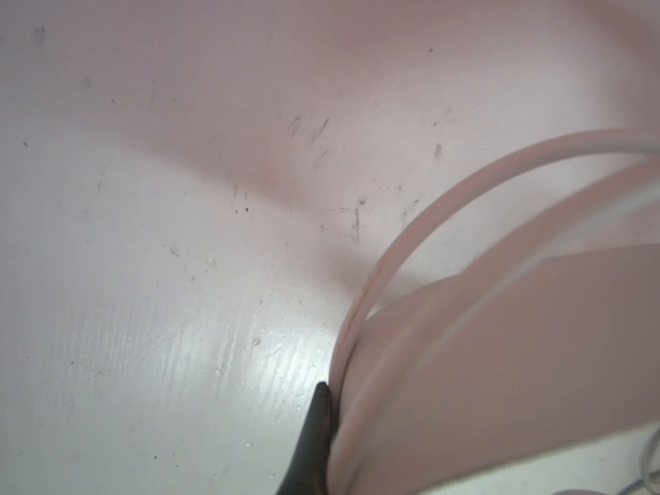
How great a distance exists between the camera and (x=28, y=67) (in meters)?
0.104

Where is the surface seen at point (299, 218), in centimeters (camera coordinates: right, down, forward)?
(-1.5, -1.3, 13.5)

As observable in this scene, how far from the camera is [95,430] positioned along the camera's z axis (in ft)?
0.493

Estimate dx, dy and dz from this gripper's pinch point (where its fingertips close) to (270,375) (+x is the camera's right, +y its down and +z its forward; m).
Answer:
(-0.034, 0.017, 0.062)

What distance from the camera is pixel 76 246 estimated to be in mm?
124

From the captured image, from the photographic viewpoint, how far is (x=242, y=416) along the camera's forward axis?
16.2 cm

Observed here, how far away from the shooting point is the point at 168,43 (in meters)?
0.108

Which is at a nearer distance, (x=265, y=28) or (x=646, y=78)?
(x=265, y=28)

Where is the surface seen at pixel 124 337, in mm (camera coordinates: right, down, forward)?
(-101, 41, 139)

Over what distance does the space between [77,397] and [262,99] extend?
165 mm

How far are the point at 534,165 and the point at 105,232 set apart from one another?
0.695 feet

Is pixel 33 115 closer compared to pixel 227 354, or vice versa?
pixel 33 115

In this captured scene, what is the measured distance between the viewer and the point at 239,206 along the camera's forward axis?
129mm

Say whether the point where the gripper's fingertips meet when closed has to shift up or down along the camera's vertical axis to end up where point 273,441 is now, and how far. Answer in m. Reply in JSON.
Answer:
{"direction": "down", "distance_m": 0.060}

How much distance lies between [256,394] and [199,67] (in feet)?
0.504

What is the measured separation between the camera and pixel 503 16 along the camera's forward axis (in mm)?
122

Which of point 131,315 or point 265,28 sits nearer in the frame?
point 265,28

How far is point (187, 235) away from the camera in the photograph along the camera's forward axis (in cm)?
12.9

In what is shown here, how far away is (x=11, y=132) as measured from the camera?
0.359 ft

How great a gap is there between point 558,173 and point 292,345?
0.170 metres

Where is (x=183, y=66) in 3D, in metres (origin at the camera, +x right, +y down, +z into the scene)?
(-0.058, -0.068, 0.111)

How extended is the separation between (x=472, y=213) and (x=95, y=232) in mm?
181

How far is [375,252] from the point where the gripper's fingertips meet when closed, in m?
0.073

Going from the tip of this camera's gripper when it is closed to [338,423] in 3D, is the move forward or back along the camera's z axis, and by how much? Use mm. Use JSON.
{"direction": "back", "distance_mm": 20}

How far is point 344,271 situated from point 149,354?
0.349ft
